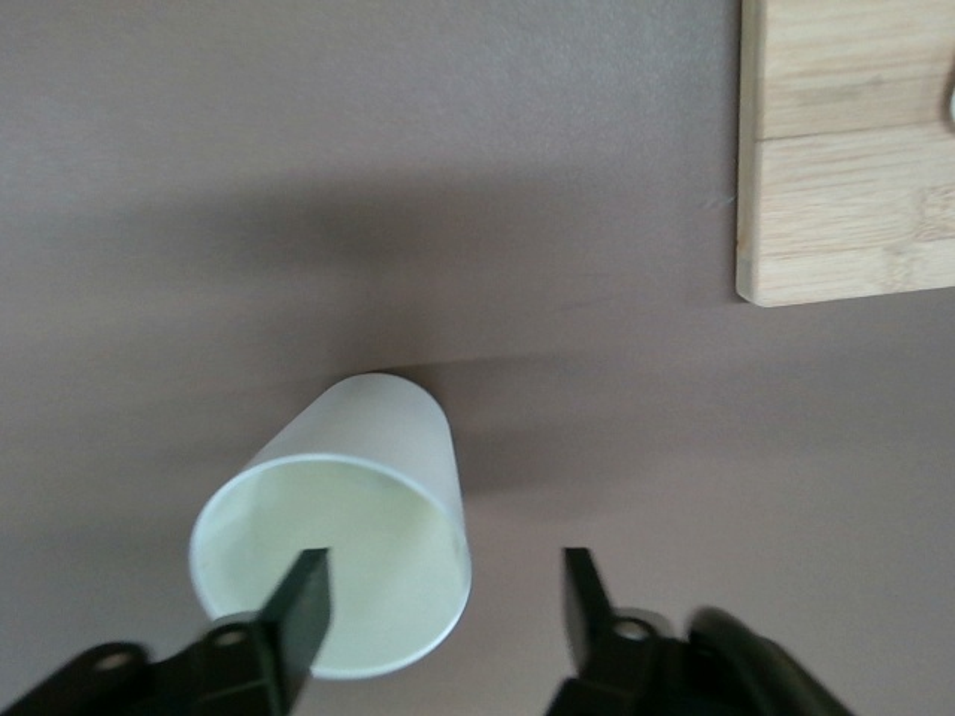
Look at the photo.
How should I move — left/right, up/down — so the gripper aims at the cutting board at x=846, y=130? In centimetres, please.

right: 12.9 cm, up: 13.1 cm

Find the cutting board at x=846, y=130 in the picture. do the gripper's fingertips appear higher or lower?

lower

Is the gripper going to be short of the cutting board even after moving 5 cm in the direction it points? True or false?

false

